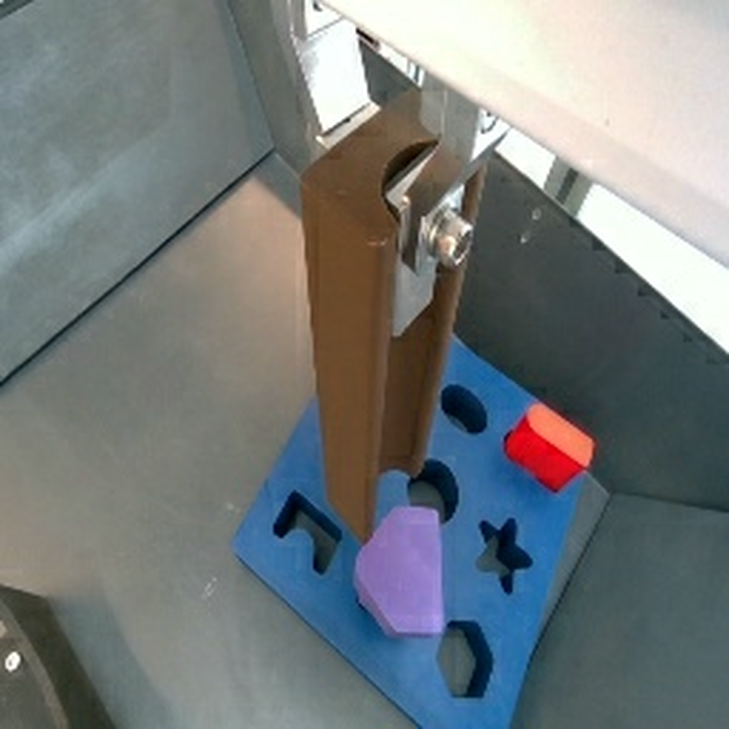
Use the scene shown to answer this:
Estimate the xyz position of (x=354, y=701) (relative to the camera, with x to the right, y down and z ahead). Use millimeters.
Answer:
(-1, 208, 363)

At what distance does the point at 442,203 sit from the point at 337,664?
1.128ft

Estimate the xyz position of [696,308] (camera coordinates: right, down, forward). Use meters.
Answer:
(0.392, -0.048, 0.508)

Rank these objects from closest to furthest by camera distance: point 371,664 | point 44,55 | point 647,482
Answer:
point 371,664 < point 647,482 < point 44,55

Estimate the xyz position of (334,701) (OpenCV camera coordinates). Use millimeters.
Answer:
(-18, 208, 362)

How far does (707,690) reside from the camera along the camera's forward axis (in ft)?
0.960

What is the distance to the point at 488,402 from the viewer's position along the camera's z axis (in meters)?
0.407

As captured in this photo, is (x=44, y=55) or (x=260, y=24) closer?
(x=44, y=55)

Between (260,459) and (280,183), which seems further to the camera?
(280,183)

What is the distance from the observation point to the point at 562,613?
383 millimetres

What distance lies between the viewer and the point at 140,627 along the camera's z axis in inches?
14.72

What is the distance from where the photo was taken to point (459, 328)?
19.43 inches

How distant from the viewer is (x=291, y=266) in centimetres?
51.0

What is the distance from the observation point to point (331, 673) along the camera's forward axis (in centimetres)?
36.9

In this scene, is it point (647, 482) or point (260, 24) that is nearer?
point (647, 482)

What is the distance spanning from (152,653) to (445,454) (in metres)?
0.278

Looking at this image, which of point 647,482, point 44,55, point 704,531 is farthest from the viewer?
point 44,55

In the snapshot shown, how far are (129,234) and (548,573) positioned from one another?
1.599ft

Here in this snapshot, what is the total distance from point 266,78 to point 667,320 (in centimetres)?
45.9

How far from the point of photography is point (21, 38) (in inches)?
16.76

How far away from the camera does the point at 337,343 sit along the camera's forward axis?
135 millimetres

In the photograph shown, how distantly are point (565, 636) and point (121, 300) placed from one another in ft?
1.645

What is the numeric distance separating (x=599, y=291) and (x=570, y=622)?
0.211 metres
